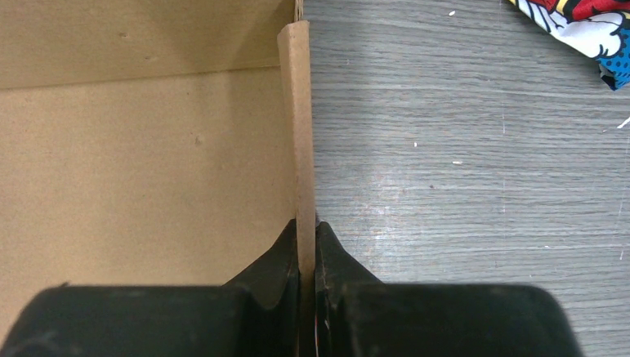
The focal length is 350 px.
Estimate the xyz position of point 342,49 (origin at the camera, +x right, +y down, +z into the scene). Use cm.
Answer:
(1.2, -5.4, 14.8)

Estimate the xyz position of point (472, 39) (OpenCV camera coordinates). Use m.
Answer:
(0.069, -0.061, 0.155)

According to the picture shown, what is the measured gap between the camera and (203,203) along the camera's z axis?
0.14 meters

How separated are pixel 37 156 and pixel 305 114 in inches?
4.55

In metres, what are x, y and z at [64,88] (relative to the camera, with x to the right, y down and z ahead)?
(-0.095, -0.034, 0.133)

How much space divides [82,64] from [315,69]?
0.09 m

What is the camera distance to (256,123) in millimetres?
144

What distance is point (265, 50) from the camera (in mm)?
130

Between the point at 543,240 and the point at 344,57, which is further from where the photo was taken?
the point at 543,240

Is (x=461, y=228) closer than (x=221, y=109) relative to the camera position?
No

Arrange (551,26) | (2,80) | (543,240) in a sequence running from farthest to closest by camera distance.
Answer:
(543,240), (551,26), (2,80)

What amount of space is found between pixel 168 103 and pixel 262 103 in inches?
1.44

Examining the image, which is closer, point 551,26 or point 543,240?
point 551,26

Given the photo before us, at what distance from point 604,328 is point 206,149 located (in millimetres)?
220

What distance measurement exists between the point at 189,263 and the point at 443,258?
0.377 feet

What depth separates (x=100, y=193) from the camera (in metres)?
0.14

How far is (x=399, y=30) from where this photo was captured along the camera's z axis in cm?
15.0

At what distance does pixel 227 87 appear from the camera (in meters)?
0.14

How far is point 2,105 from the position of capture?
0.432ft

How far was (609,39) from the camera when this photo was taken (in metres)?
0.14

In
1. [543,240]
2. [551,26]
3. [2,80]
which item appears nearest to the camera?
[2,80]

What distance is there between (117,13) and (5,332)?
0.14m

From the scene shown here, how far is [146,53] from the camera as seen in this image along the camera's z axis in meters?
0.12
